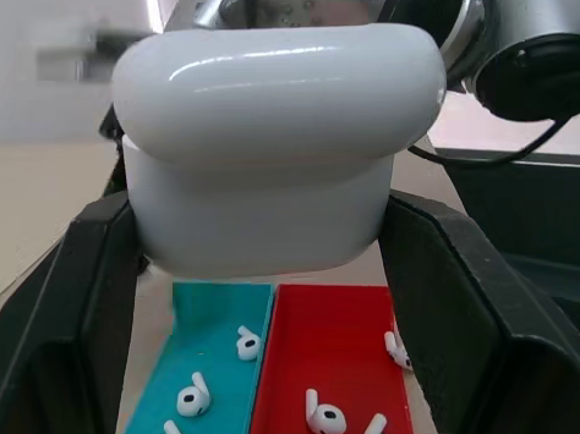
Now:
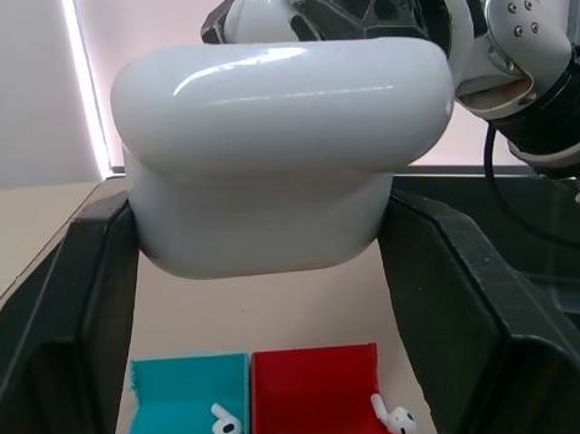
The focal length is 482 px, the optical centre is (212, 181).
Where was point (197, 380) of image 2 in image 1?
[226, 305]
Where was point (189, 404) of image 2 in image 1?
[217, 328]
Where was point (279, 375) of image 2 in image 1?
[301, 308]
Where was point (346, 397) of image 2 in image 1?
[361, 335]
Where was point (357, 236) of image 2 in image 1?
on the gripper
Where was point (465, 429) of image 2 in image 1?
on the gripper
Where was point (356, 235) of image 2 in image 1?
on the gripper
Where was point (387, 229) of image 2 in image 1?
on the gripper
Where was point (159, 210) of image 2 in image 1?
on the gripper
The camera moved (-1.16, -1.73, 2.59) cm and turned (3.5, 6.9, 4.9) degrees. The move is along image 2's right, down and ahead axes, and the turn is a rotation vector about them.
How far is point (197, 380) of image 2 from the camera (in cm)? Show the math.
In image 1: (226, 305)
Lens distortion: small
Without the rotation = (226, 305) rotated by (-3.5, -6.9, -4.9) degrees = (180, 338)
Disparity in y = 338 - 380 = -42 px
Pixels from centre = 338 - 181 = 157 px
Depth = (focal length × move down - pixels from centre × move ahead) / disparity = (482 × (-1.73) - 157 × 2.59) / (-42) = (-833.86 - 406.63) / (-42) = -1240.49 / (-42) = 29.5 cm
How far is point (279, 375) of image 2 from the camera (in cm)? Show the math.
In image 1: (301, 308)
Lens distortion: small
Without the rotation = (301, 308) rotated by (-3.5, -6.9, -4.9) degrees = (255, 332)
Disparity in y = 332 - 375 = -43 px
Pixels from centre = 332 - 181 = 151 px
Depth = (focal length × move down - pixels from centre × move ahead) / disparity = (482 × (-1.73) - 151 × 2.59) / (-43) = (-833.86 - 391.09) / (-43) = -1224.95 / (-43) = 28.5 cm
